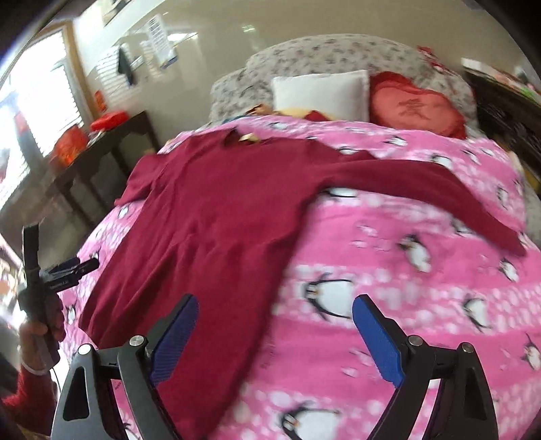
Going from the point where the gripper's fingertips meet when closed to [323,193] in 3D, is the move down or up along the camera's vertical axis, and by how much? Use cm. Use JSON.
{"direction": "up", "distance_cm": 9.7}

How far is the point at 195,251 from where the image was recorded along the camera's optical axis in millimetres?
287

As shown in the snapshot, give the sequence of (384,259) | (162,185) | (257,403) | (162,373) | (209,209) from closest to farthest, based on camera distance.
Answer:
1. (162,373)
2. (257,403)
3. (384,259)
4. (209,209)
5. (162,185)

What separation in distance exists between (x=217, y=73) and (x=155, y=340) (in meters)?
1.530

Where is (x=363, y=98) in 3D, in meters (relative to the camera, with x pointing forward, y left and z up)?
(0.619, -0.356, 0.553)

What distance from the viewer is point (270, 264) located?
23.0 cm

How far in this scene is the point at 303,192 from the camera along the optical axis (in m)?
0.264

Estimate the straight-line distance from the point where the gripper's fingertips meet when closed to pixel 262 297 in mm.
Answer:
88

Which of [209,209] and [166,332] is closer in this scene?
[166,332]

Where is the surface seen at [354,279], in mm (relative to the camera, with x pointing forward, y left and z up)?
(201, -85, -40)

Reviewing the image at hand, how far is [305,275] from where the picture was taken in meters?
0.222

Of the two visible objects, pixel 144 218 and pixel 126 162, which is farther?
pixel 126 162

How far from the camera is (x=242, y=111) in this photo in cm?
88.2

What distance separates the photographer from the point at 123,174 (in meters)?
2.060

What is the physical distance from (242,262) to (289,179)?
5.60 inches

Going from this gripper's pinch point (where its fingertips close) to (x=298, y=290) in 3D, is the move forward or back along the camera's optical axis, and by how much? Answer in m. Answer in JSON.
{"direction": "forward", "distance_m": 0.086}

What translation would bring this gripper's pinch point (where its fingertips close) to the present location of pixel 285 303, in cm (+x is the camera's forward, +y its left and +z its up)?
(8.2, -1.3, -3.0)

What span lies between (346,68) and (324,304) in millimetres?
936

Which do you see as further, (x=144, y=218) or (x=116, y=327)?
(x=144, y=218)

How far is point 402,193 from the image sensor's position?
0.749 ft

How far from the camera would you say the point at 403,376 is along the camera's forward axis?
5.0cm

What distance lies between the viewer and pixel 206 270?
0.851 feet

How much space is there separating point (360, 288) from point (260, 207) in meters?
0.176

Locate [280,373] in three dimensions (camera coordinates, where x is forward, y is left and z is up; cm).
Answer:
(16.8, -0.8, -12.6)

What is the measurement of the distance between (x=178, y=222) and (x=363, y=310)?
0.331 meters

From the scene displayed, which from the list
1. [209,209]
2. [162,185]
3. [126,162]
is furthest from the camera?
[126,162]

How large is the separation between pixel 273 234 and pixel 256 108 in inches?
31.28
